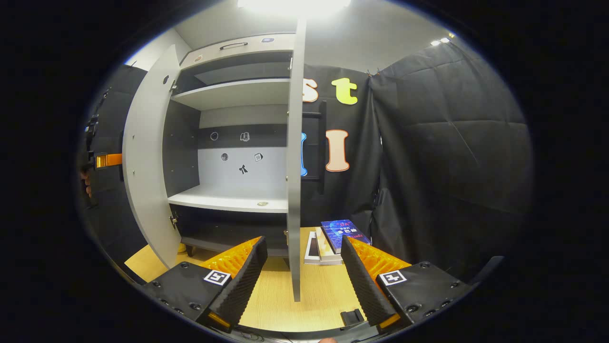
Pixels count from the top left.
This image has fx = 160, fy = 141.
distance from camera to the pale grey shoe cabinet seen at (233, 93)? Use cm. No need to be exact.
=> 46 cm
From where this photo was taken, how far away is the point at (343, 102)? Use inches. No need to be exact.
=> 39 in
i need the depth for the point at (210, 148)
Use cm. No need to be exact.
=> 64 cm
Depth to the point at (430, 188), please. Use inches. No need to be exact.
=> 23 in
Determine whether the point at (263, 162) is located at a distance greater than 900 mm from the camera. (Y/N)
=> N
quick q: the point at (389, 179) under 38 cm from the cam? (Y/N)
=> N
